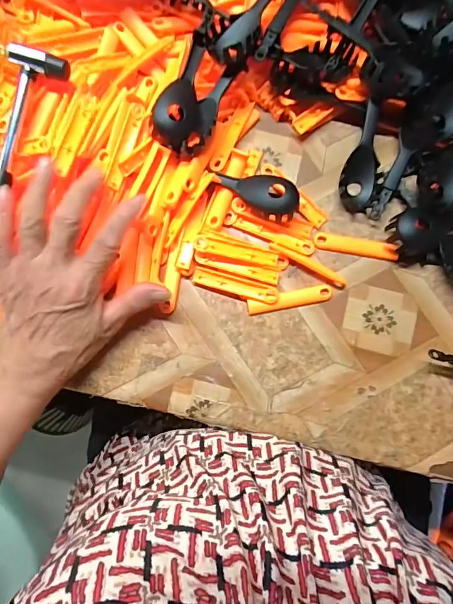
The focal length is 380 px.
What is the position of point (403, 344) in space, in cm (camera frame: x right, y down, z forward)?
(15.9, 3.8, 34.2)

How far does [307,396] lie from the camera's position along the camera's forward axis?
33.3 centimetres

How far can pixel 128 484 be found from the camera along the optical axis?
0.307m

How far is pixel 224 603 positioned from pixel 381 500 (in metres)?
0.156

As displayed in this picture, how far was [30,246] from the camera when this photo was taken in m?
0.286

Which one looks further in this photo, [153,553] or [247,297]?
[247,297]

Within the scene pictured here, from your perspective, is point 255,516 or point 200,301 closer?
point 255,516

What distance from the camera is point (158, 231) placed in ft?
1.102

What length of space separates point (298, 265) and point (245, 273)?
0.166 feet

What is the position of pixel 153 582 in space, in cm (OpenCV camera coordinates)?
(-3.5, 13.6, 18.5)

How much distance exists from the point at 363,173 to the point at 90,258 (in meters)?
0.251

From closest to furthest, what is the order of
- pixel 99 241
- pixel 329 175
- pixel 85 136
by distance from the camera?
pixel 99 241 < pixel 85 136 < pixel 329 175

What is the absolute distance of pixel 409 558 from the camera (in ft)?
0.731

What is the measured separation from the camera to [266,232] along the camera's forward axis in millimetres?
348

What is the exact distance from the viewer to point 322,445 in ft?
1.084

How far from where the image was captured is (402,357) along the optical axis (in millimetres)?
340

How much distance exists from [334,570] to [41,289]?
26.2cm

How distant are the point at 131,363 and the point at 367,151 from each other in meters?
0.283

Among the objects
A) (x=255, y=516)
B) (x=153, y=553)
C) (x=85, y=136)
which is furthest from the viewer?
(x=85, y=136)

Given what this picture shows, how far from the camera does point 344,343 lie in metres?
0.341

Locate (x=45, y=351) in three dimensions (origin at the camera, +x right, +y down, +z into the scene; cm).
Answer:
(-13.5, 3.7, 28.5)

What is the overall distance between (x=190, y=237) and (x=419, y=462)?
0.280 metres

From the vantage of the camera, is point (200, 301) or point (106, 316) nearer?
point (106, 316)
